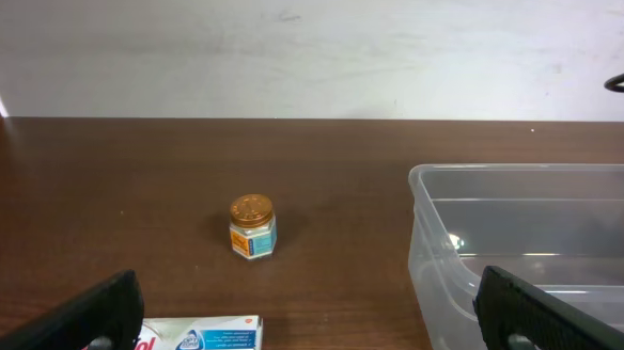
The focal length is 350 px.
Give me the fingertip distance to the small gold-lidded jar @ <253, 220>. (Unit: cm) The gap is 22.9 cm.
